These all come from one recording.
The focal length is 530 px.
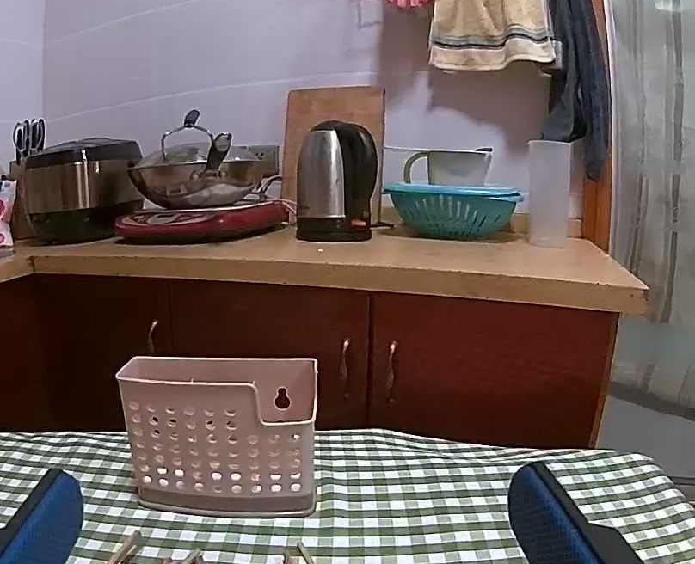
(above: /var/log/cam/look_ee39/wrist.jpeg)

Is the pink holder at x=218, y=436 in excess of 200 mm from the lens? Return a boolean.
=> true
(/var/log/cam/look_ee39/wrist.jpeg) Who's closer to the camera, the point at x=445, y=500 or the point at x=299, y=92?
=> the point at x=445, y=500
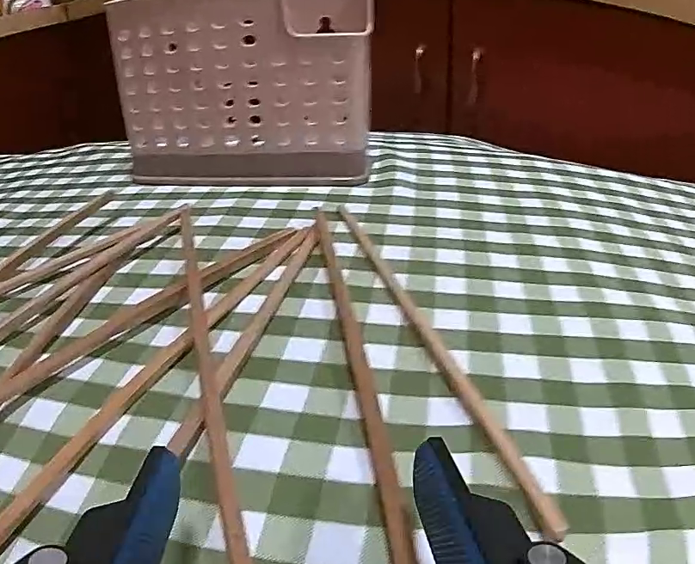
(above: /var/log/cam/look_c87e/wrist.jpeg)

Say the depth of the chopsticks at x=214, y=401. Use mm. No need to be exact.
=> 174 mm
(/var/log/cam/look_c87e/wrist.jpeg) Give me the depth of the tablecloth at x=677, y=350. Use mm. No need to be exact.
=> 206 mm
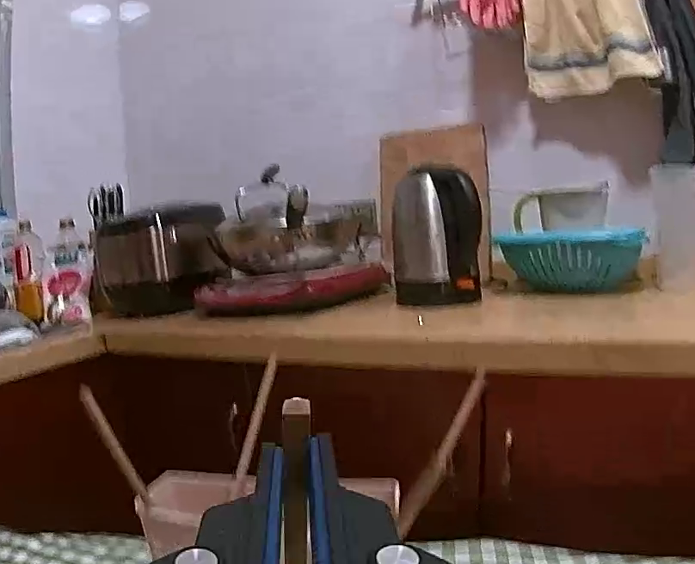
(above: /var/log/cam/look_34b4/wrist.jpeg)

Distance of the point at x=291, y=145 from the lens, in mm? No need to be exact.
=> 1375 mm
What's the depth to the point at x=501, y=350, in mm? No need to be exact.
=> 591 mm
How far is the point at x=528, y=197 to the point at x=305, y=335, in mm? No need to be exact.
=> 494 mm
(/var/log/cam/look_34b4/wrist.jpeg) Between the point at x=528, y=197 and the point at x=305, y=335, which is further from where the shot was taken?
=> the point at x=528, y=197
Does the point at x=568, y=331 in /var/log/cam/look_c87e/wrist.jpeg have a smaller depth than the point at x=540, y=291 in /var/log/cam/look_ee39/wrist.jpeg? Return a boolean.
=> true
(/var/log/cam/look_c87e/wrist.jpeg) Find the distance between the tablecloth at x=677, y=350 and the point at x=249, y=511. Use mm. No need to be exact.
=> 194 mm
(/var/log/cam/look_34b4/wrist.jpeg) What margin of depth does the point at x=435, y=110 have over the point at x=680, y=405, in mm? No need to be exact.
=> 679 mm
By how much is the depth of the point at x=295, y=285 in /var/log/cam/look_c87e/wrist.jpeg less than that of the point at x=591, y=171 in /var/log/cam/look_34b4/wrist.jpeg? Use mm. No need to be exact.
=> 782 mm
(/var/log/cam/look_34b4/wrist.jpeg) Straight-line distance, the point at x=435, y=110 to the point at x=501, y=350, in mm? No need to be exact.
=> 762 mm
